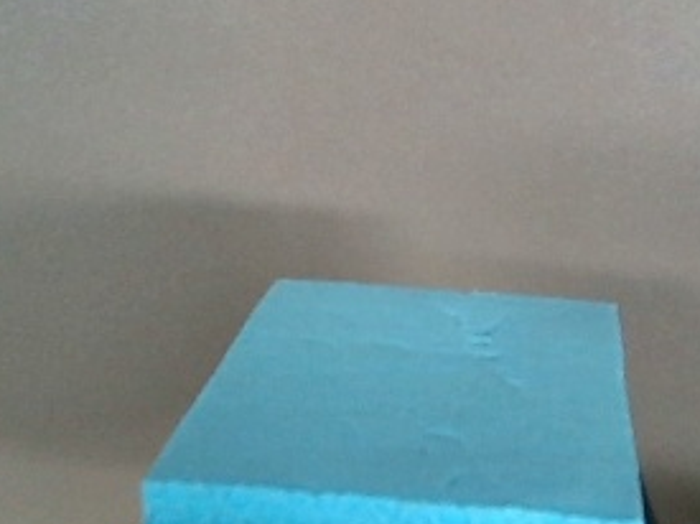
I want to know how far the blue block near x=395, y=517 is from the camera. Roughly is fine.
12 cm
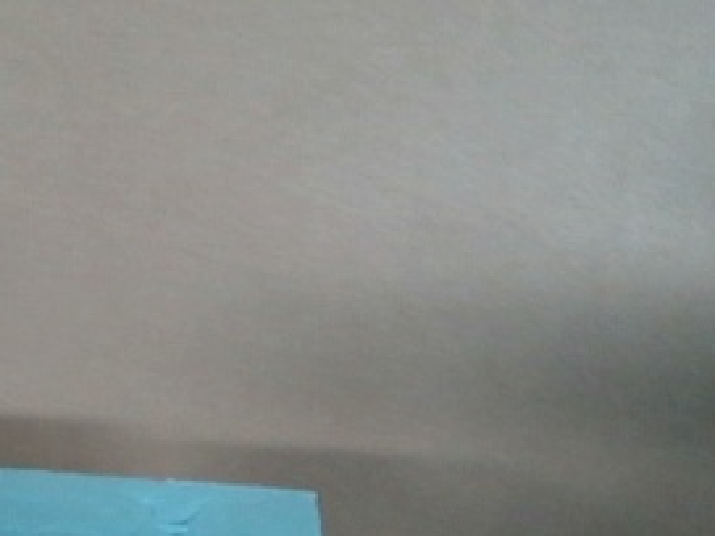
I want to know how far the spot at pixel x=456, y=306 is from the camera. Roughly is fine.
26 cm
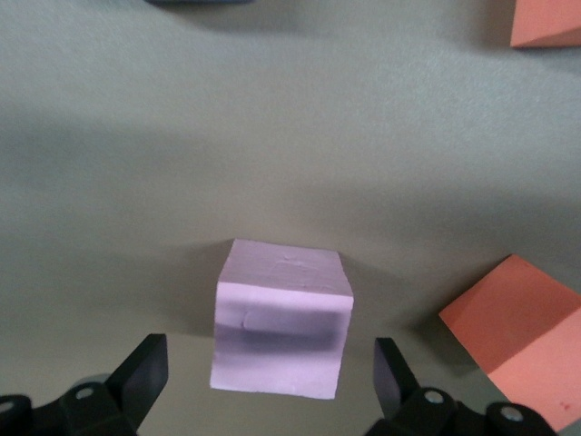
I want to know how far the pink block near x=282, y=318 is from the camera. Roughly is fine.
16 cm
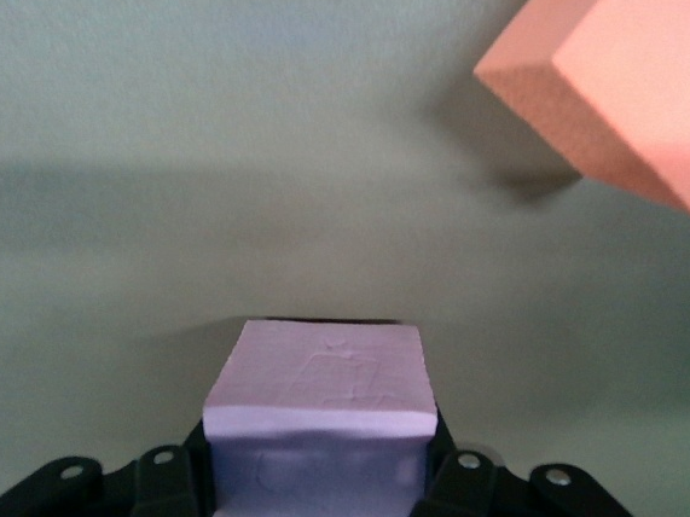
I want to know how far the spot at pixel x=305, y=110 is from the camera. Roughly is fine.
16 cm
